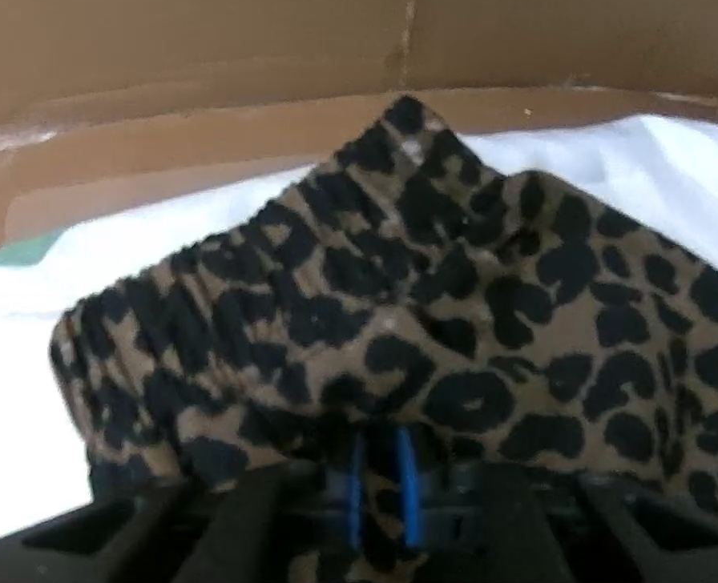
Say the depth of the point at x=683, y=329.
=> It's about 15.1 centimeters away.
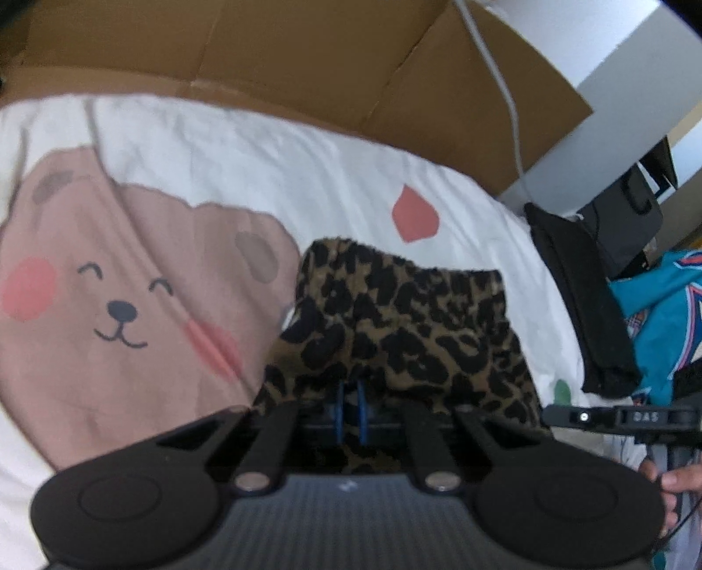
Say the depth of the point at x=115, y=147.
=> It's about 15.5 centimeters away.
